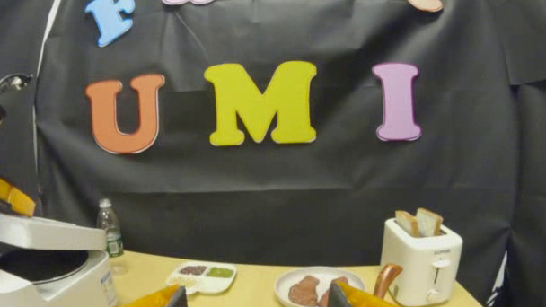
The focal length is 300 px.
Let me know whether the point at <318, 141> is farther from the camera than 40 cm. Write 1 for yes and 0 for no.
1
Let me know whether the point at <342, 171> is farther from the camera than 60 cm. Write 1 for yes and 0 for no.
1
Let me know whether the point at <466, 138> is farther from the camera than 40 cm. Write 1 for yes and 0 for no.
1
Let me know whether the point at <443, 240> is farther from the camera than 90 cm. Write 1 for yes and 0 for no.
0
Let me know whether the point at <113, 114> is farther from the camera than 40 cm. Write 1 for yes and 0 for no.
1
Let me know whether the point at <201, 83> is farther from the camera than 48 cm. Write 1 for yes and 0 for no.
1
